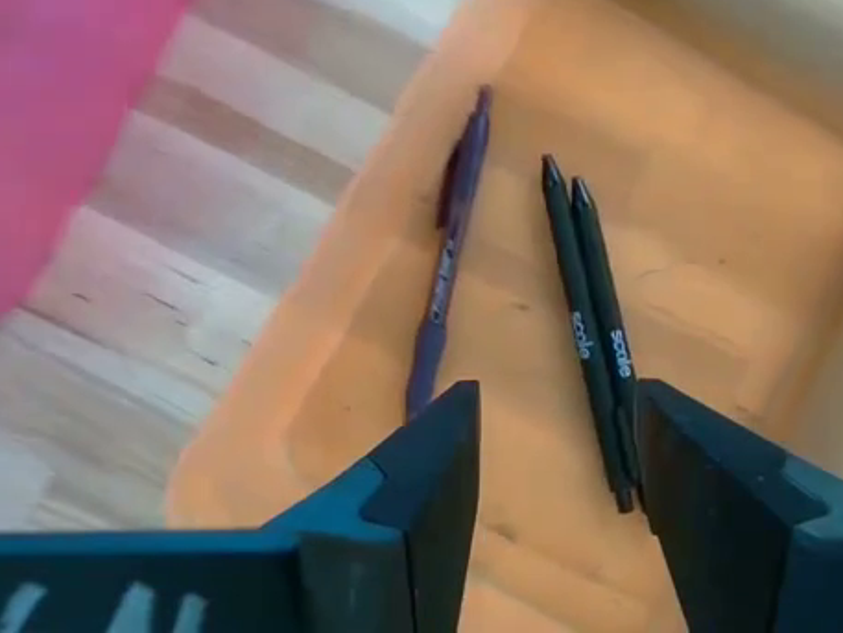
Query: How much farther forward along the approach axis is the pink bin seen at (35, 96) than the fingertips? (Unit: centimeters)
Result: About 15.4 centimeters.
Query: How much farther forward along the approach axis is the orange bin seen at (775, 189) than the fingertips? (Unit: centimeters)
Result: About 16.3 centimeters.
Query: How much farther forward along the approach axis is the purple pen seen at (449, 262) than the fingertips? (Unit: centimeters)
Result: About 13.1 centimeters.
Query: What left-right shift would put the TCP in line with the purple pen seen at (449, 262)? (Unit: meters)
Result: Left: 0.035 meters.
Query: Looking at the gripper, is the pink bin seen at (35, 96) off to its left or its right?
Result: Left.
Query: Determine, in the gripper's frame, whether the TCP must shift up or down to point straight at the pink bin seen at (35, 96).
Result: Up.
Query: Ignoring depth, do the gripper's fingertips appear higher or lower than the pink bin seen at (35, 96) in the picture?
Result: Lower.
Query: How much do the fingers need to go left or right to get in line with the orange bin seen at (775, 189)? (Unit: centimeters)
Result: Right: 10.3 centimeters.
